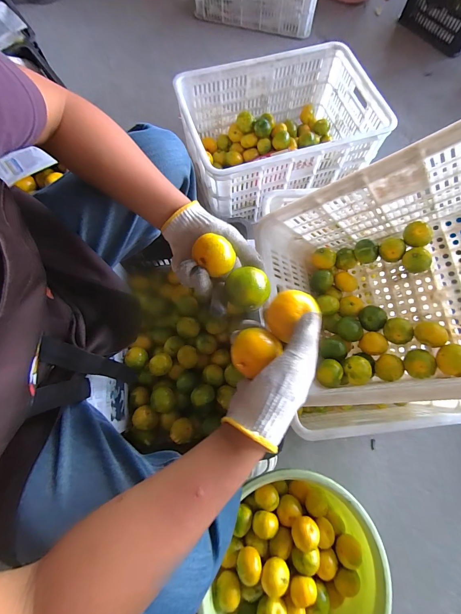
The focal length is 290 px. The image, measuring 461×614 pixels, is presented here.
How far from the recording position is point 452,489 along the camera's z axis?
0.758 meters

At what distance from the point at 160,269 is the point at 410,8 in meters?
1.643

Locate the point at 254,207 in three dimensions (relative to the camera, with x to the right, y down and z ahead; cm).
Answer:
(7.9, -31.2, 85.6)

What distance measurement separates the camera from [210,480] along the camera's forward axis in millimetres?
257

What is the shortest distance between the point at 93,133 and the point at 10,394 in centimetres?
28.6

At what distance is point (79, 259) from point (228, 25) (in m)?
1.441

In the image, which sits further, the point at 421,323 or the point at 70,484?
the point at 421,323

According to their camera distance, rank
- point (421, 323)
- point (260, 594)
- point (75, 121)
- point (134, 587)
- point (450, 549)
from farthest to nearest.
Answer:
1. point (450, 549)
2. point (260, 594)
3. point (421, 323)
4. point (75, 121)
5. point (134, 587)

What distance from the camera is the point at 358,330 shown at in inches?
23.92

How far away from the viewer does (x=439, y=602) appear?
694 mm

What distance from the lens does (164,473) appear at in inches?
11.00

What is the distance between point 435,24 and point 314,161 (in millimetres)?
1195

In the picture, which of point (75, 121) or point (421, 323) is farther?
point (421, 323)

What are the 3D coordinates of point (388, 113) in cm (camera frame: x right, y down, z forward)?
(43.3, -53.2, 71.7)

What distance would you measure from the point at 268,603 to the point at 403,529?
403mm

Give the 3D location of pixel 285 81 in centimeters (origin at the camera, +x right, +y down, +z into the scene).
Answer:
(17.5, -71.3, 84.0)

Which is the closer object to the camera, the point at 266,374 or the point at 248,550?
the point at 266,374

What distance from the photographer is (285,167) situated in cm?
72.8

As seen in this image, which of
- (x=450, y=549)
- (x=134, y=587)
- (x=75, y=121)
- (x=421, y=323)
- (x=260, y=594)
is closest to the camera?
(x=134, y=587)

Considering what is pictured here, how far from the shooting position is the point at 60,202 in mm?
441

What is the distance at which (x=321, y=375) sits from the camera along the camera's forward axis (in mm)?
577

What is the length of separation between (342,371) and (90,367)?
0.464 m

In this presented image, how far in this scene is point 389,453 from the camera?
0.778 meters
